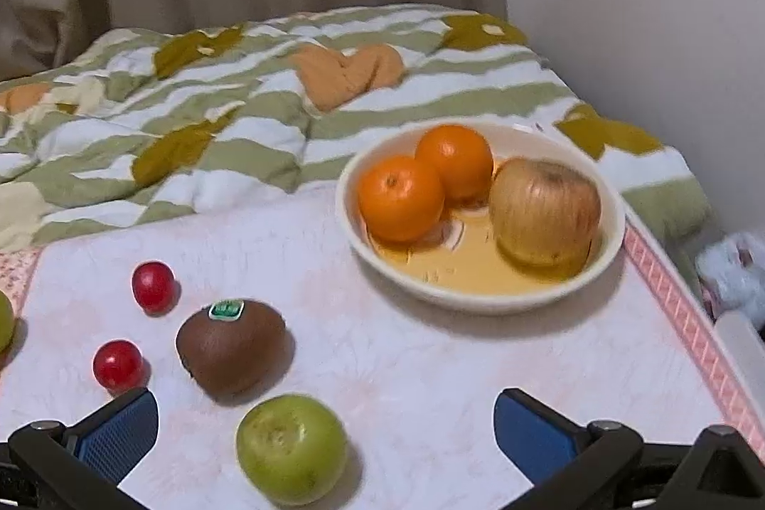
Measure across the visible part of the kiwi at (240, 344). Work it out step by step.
True size ≈ 6.1 cm
Opposite edges: (190, 374), (283, 320)
Apparent size = √((283 - 190)² + (374 - 320)²) = 108 px
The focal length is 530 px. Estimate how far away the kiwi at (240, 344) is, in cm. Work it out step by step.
Depth = focal length × true size / apparent size = 530 × 6.1 / 108 = 29.9 cm
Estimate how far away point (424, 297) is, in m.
0.309
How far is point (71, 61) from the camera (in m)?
1.289
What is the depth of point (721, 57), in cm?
60.7
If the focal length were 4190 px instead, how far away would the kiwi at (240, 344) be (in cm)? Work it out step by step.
Depth = focal length × true size / apparent size = 4190 × 6.1 / 108 = 236.7 cm
